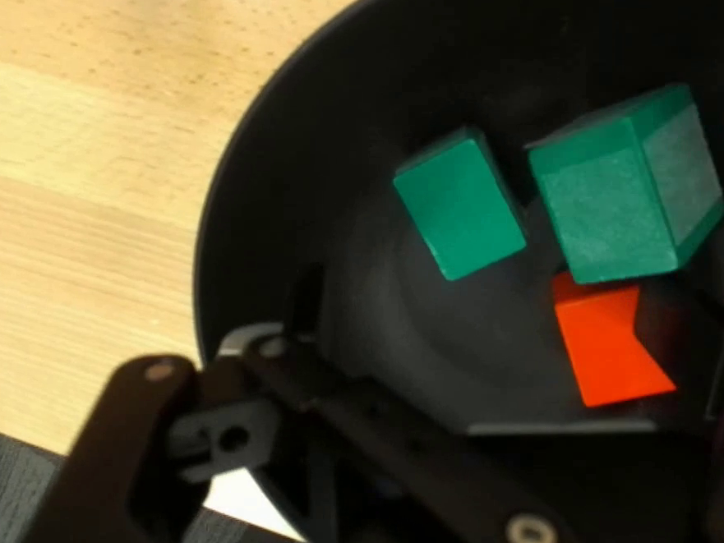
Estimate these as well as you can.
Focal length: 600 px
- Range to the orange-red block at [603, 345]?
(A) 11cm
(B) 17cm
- B
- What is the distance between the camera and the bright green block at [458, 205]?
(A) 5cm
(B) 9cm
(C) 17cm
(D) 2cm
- C
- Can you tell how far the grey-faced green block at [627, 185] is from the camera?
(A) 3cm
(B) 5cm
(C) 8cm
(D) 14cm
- D
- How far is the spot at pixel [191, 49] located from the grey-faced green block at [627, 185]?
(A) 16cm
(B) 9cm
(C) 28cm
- A
